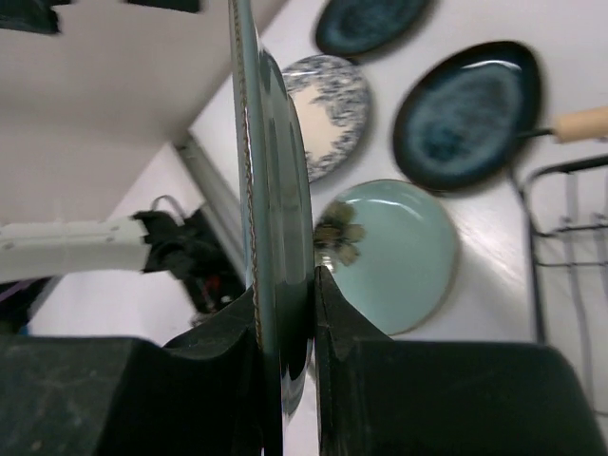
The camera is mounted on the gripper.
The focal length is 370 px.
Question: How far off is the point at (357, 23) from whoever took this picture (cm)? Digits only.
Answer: 57.4

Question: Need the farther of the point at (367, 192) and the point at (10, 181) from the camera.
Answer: point at (10, 181)

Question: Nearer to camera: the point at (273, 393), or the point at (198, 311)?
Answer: point at (273, 393)

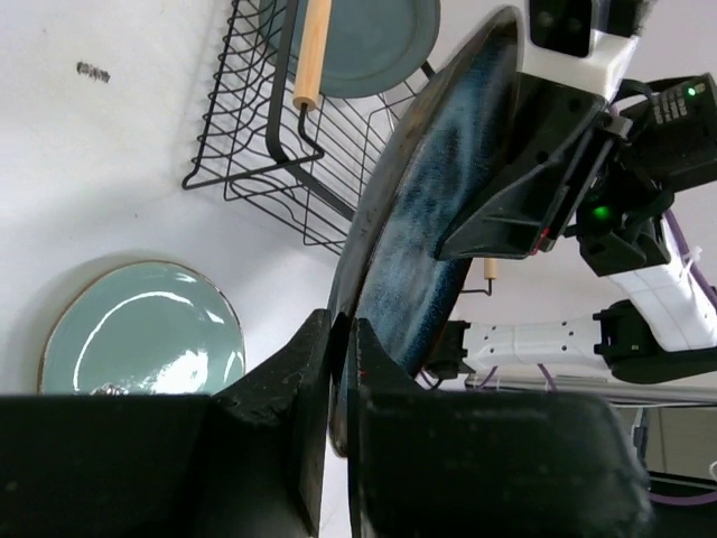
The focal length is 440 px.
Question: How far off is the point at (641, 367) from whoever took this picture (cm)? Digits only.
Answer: 51.4

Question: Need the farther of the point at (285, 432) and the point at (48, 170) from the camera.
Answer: point at (48, 170)

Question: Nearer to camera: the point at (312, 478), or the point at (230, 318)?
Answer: point at (312, 478)

